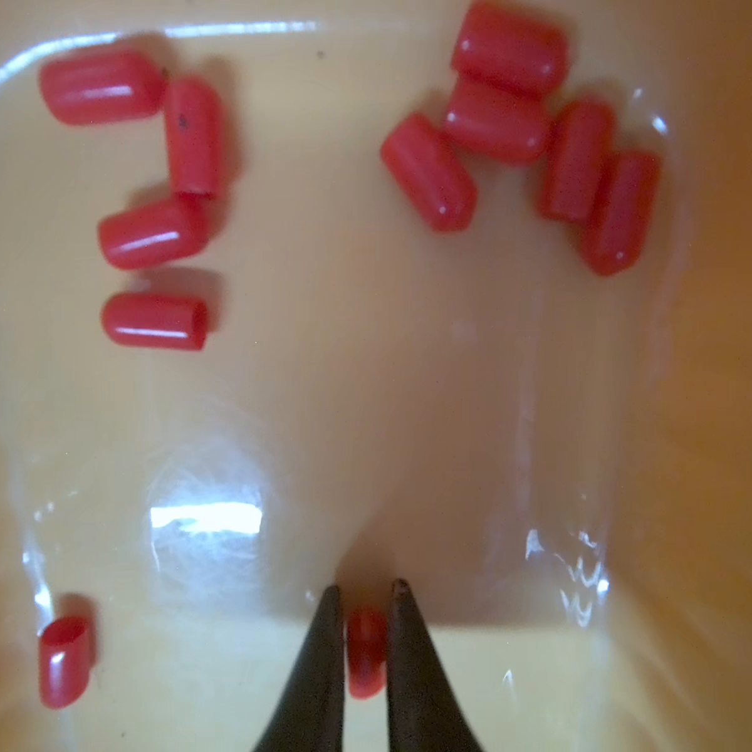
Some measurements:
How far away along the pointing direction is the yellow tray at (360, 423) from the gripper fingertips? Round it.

1 cm

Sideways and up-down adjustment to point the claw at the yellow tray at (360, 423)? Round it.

Left 0 cm; up 4 cm

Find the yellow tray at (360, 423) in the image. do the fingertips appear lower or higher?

Lower

